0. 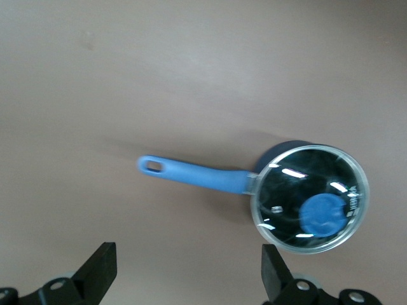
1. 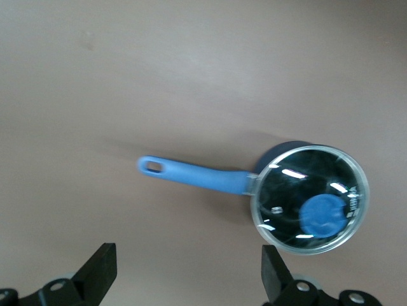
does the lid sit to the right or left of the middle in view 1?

Right.

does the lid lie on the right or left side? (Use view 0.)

Right.

